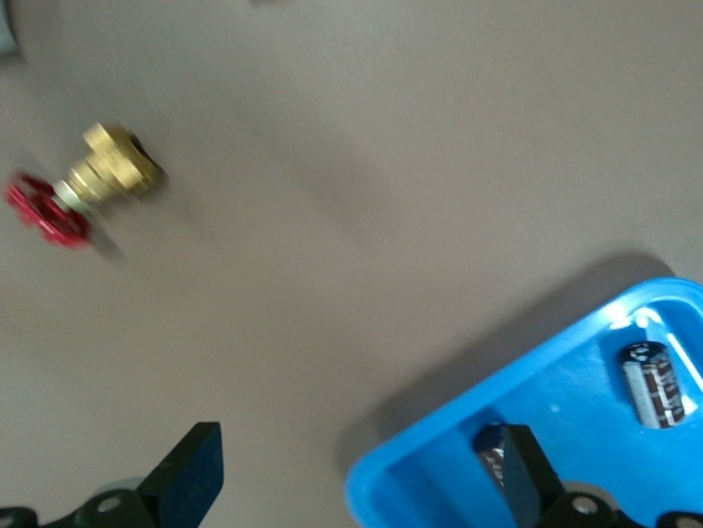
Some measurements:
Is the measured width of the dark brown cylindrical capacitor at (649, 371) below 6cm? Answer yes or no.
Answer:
yes
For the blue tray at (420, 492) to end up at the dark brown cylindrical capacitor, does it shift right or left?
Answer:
right
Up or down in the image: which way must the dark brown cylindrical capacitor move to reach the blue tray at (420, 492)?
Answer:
down
